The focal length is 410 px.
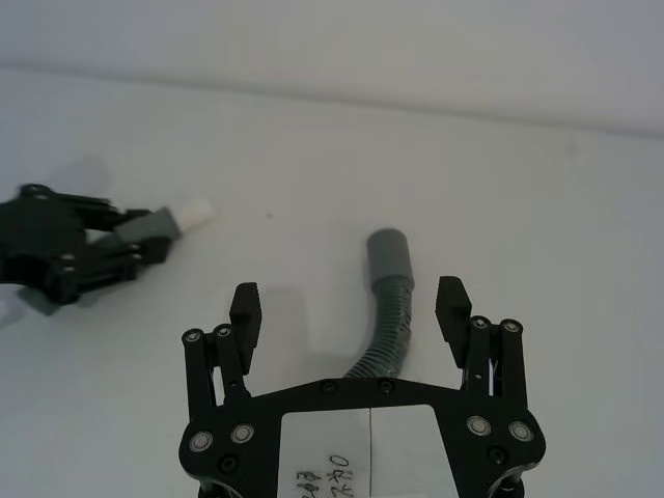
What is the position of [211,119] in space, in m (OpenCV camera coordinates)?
(-0.117, -0.123, 0.386)

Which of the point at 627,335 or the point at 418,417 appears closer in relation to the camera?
the point at 418,417

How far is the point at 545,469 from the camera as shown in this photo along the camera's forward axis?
0.682 ft

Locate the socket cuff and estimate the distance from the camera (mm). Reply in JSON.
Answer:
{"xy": [389, 255], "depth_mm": 266}

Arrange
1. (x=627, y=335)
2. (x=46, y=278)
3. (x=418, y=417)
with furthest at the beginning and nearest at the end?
(x=627, y=335), (x=46, y=278), (x=418, y=417)

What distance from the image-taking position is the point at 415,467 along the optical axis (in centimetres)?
9.5

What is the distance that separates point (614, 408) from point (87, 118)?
47.5 centimetres

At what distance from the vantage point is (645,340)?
25.5 centimetres

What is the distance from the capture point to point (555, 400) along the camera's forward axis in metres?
0.231

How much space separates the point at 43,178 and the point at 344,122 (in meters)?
0.264

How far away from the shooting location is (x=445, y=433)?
103mm

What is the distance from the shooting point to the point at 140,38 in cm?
36.9

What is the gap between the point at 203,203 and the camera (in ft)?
1.045

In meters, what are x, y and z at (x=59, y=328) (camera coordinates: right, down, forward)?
(-0.172, 0.050, 0.254)

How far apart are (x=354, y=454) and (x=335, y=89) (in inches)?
13.53

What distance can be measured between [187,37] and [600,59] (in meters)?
0.345

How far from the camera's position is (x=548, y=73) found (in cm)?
33.4
